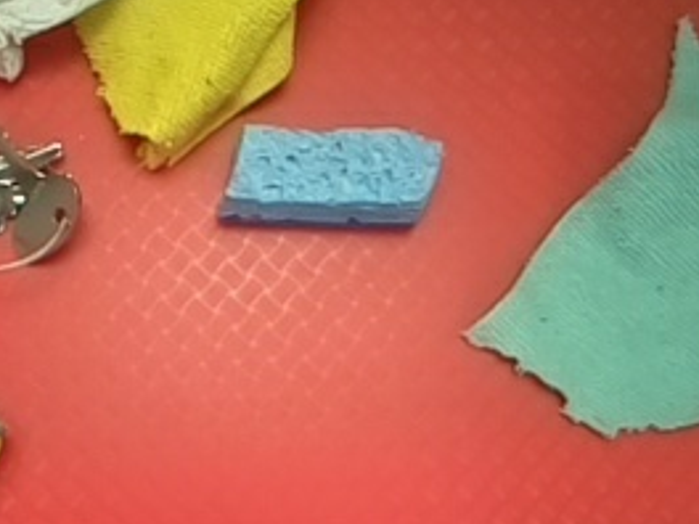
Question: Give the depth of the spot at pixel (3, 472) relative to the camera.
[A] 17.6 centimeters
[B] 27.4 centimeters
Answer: [B]

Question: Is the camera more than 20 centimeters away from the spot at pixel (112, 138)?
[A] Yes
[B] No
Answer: [A]

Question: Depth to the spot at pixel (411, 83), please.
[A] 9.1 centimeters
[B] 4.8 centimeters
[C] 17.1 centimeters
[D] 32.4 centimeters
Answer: [D]

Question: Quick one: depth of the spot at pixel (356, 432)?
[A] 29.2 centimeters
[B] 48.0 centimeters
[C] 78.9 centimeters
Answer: [A]

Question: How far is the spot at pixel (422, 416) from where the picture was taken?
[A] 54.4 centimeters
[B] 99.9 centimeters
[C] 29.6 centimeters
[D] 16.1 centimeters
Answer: [C]

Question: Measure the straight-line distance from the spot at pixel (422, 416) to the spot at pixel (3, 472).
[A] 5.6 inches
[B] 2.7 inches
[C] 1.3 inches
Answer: [A]

